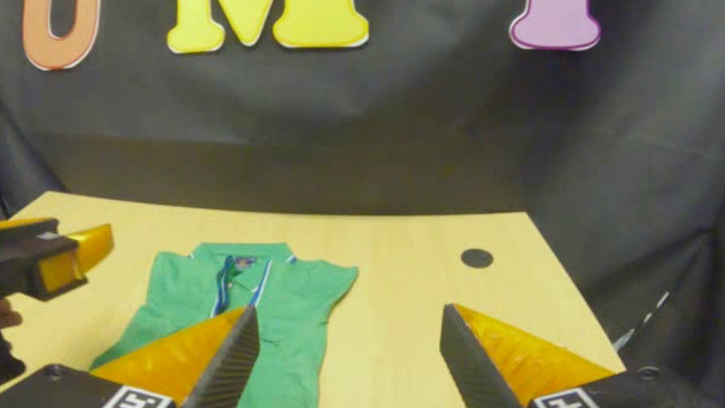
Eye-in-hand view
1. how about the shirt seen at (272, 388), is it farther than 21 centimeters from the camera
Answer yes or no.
Yes
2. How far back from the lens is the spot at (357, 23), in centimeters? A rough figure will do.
~50 centimeters
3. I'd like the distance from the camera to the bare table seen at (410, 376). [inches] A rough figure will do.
~16 inches
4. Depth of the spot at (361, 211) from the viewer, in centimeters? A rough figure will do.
~72 centimeters
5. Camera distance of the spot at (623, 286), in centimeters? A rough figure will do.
~64 centimeters
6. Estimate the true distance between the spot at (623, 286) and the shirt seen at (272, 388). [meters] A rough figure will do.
~0.69 meters
